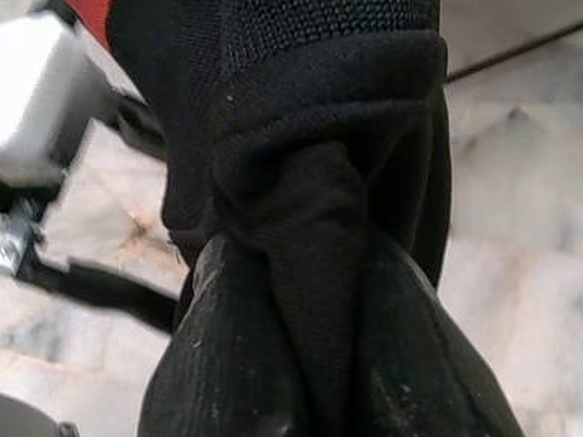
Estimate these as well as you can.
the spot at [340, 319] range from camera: 62 mm
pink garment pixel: Can't see any pink garment
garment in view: Yes
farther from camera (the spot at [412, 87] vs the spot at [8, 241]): The spot at [8, 241]
